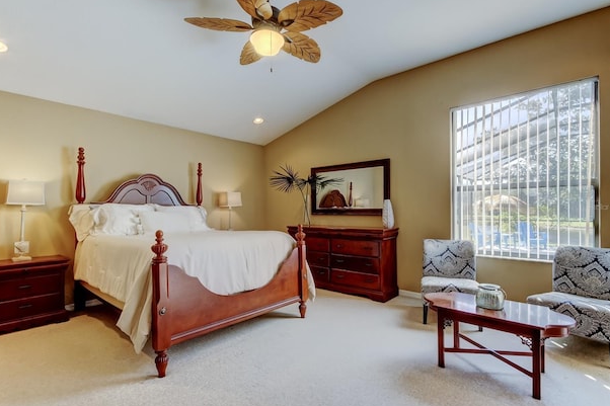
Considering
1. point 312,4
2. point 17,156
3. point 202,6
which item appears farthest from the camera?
point 17,156

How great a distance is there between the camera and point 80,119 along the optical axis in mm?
3778

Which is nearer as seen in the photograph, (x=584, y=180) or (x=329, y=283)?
(x=584, y=180)

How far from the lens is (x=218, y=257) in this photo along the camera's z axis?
102 inches

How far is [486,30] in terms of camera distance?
3266 mm

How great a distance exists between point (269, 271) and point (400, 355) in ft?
4.45

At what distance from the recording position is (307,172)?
17.5 ft

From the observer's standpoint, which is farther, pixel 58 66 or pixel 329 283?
pixel 329 283

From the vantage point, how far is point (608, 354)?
246 cm

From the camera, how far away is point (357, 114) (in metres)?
4.74

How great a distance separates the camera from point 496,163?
3567 millimetres

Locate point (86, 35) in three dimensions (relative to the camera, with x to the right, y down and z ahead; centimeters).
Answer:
(-195, -149, 279)

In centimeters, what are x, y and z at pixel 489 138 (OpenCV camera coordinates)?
(211, -74, 362)

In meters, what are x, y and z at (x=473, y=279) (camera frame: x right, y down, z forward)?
(1.80, 0.83, 3.37)

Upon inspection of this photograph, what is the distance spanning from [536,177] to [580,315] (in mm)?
1468

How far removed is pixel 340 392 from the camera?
6.45 feet

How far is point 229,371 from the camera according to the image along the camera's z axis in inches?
87.8

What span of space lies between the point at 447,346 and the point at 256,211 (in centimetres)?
400

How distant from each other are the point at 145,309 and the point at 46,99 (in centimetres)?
296

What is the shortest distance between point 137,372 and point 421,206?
3.51m

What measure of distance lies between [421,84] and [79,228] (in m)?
4.48

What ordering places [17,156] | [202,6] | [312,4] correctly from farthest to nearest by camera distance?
[17,156] > [202,6] > [312,4]
